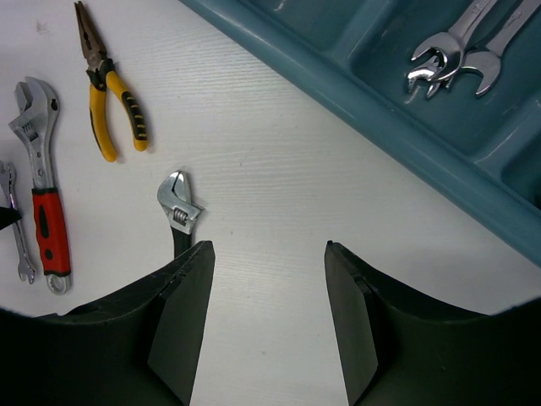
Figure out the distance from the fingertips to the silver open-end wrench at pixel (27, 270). 0.417 metres away.
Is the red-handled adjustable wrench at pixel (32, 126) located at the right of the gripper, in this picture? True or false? false
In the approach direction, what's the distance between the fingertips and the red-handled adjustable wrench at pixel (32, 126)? 0.220 metres.
